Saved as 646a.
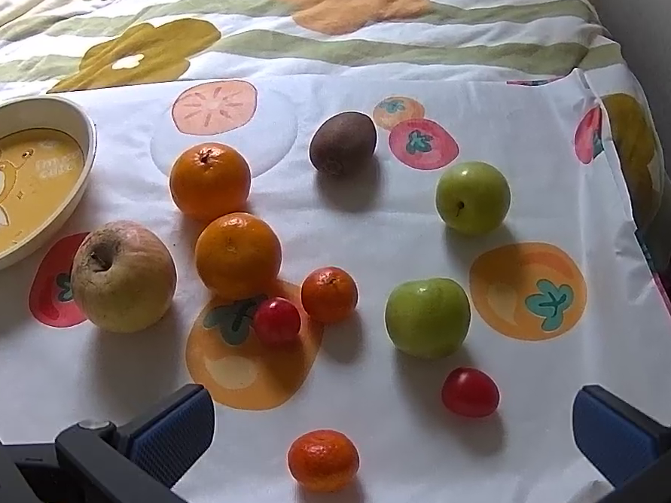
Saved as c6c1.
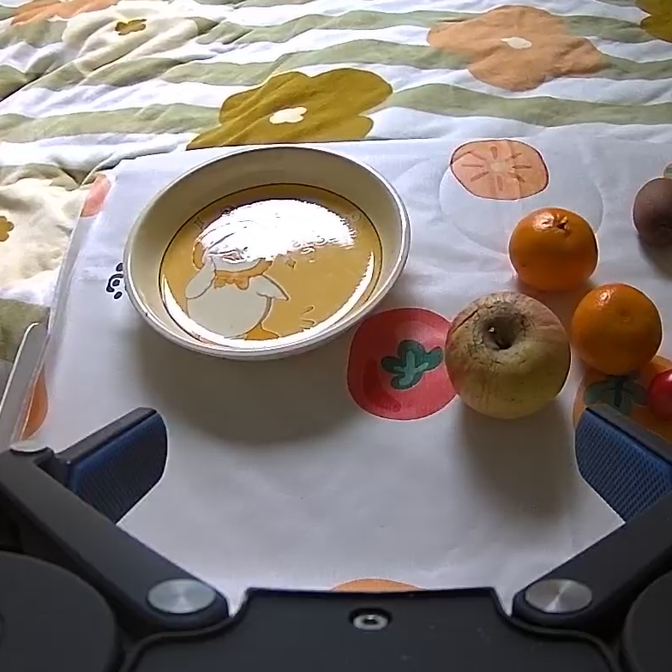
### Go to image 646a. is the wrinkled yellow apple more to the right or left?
left

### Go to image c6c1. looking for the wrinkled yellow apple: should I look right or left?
right

